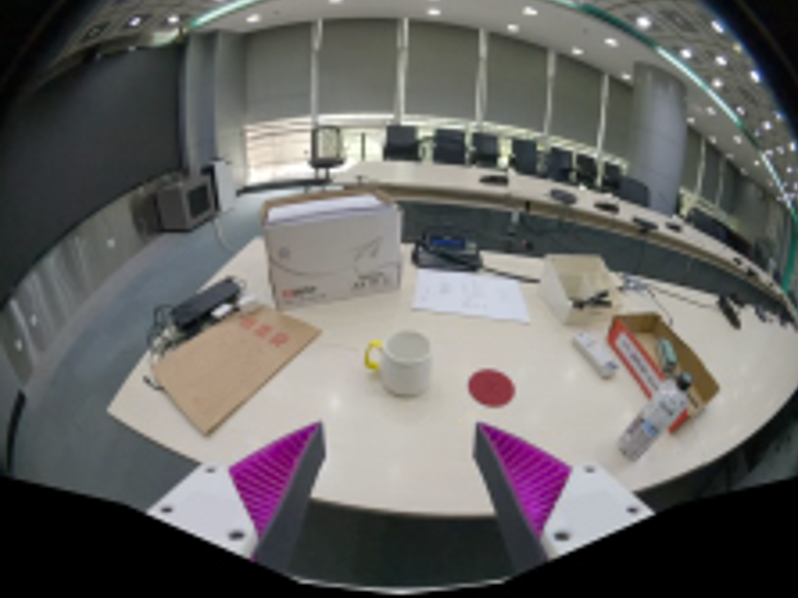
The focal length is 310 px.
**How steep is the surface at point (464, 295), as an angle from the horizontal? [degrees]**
1

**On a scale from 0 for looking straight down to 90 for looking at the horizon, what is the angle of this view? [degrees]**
56

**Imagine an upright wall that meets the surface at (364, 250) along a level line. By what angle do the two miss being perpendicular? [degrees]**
88

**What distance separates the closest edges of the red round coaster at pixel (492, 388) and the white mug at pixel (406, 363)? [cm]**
8.4

